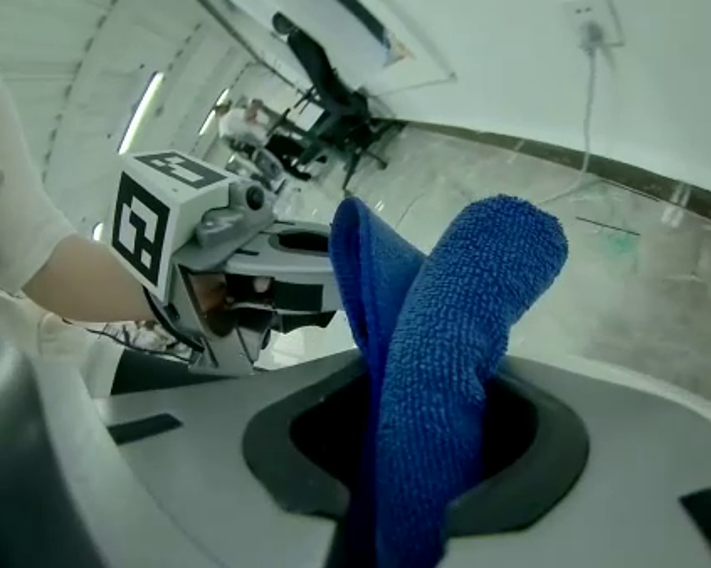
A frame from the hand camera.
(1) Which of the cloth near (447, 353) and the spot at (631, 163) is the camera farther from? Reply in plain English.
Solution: The more distant is the spot at (631, 163).
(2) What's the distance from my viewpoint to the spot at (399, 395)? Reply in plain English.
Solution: 2.7 in or so.
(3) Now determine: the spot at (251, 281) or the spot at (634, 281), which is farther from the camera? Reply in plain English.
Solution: The spot at (634, 281) lies farther out.
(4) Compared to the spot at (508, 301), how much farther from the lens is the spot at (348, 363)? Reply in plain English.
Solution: My estimate is 1.2 in.
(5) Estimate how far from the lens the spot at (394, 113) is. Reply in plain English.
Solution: The depth is 57.2 in.
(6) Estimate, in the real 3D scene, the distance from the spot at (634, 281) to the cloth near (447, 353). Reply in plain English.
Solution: approx 23.0 in
